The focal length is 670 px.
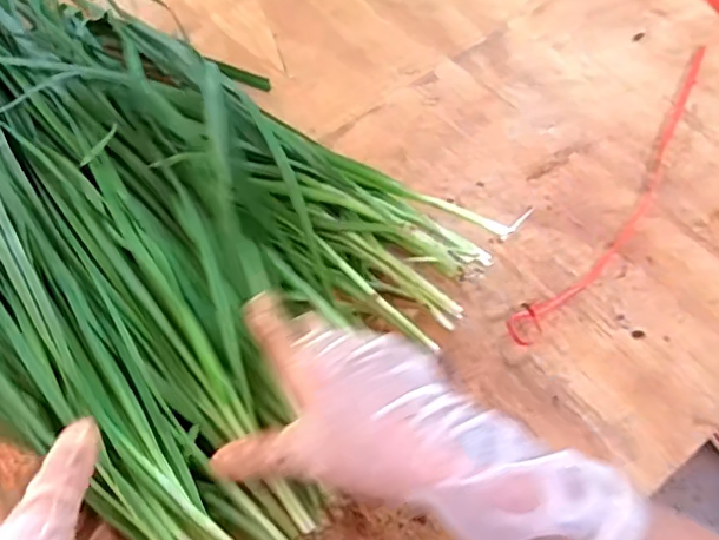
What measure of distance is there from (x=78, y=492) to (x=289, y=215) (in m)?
0.210

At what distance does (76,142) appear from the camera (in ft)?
1.402

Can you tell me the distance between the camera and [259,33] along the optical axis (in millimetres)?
553

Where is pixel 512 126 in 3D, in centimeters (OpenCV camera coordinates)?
(11.3, -10.8, 52.6)

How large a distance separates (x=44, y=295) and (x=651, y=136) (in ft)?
1.458

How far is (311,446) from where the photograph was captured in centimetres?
30.0

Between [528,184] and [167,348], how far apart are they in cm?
28.3

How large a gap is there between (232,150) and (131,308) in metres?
0.122

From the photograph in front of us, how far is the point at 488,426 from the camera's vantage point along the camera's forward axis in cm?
29.7

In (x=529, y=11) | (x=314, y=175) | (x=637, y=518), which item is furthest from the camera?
(x=529, y=11)

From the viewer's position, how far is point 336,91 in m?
0.529

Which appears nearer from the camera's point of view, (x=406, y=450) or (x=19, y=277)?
(x=406, y=450)

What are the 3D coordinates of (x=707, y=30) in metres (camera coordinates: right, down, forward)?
(0.291, -0.203, 0.611)

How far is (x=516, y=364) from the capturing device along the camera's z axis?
1.392ft

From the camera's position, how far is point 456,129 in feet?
1.703

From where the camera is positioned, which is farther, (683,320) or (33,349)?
(683,320)

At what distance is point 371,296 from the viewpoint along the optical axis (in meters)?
0.408

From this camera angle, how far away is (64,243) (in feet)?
1.253

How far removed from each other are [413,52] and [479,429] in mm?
362

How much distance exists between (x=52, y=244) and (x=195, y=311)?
0.100m

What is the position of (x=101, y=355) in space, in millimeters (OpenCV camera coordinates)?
(-139, 46, 347)

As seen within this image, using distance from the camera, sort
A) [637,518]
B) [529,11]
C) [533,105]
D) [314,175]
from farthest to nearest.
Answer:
[529,11] > [533,105] > [314,175] > [637,518]

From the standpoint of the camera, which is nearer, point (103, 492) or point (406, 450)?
point (406, 450)
